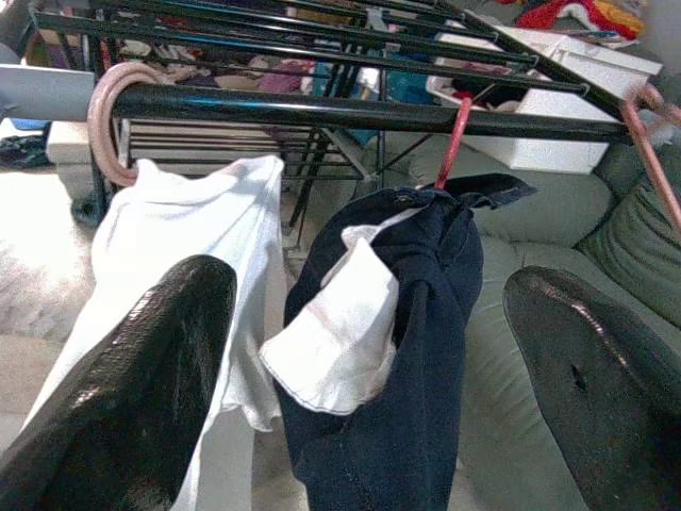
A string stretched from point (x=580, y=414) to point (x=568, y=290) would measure 0.022 m.
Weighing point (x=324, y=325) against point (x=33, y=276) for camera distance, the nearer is point (x=324, y=325).
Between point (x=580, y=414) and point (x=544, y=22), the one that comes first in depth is point (x=580, y=414).
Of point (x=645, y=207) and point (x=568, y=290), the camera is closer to point (x=568, y=290).
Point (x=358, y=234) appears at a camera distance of 0.363 m.
